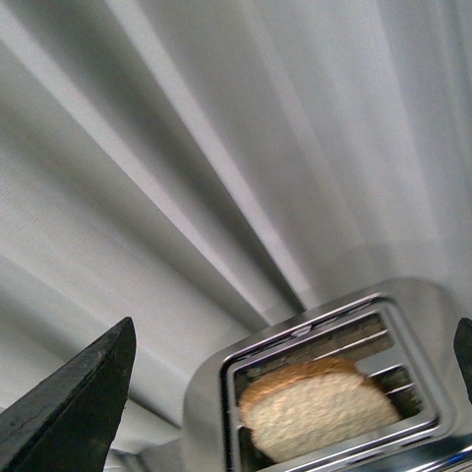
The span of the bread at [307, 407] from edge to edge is 6 centimeters.
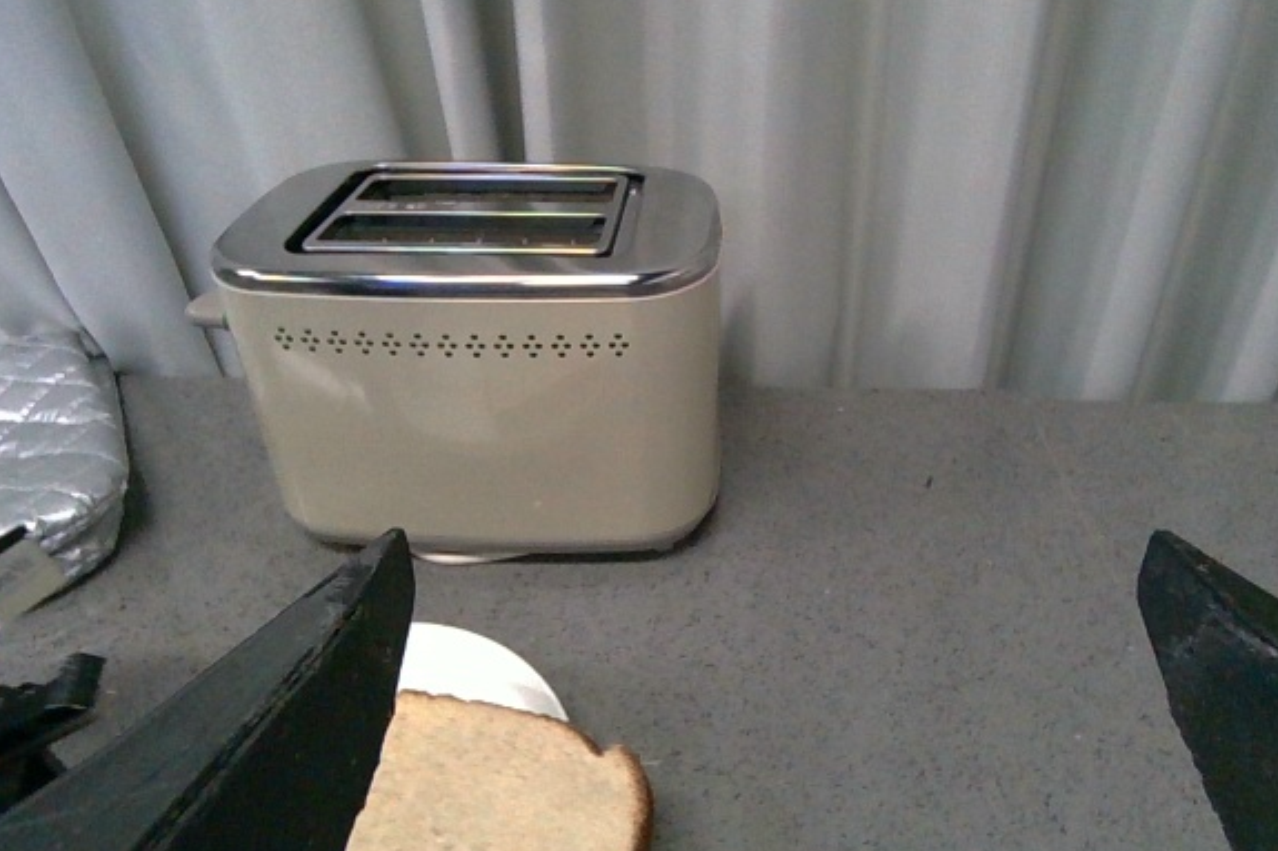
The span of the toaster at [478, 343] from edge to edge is 23 centimeters.
